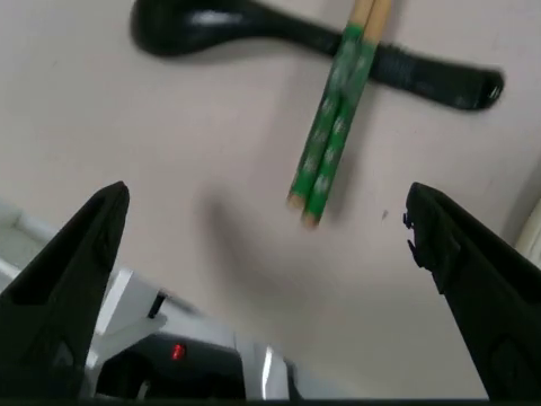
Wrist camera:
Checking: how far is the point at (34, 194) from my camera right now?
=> 17.9cm
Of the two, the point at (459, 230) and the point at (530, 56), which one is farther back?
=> The point at (530, 56)
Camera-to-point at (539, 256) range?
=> 14.9cm
